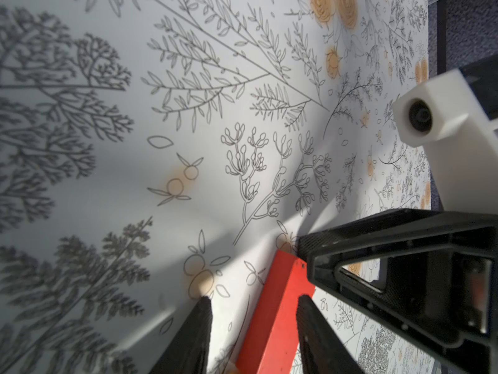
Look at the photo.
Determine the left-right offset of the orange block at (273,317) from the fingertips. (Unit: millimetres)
11 millimetres right
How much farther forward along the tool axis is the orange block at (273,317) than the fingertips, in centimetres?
0.7 centimetres
